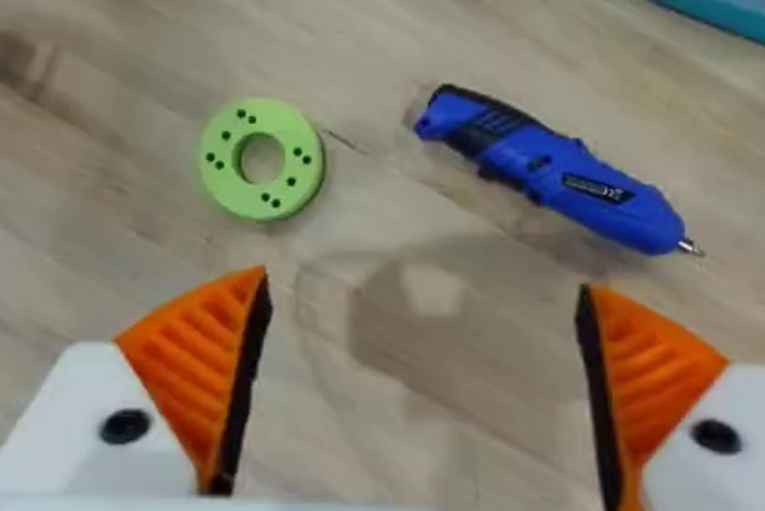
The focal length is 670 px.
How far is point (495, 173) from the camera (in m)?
0.48
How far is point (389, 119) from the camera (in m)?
0.50
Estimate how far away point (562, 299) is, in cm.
50.0
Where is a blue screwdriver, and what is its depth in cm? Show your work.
Location: (536, 160)
Opposite edges: (428, 106), (688, 237)
Apparent span = sqrt((688 - 428)^2 + (237 - 106)^2) = 291 px
Physical span: about 20.3 cm
Depth = focal length * physical span / apparent span = 670 * 20.3 / 291 = 46.7 cm
